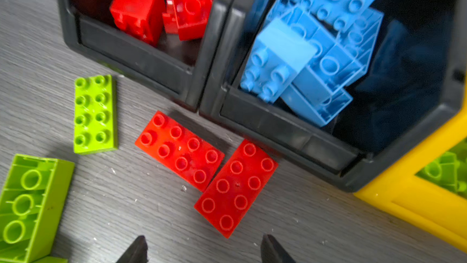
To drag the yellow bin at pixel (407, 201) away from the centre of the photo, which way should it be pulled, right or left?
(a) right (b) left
a
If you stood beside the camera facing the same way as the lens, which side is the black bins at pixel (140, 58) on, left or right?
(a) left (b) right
a
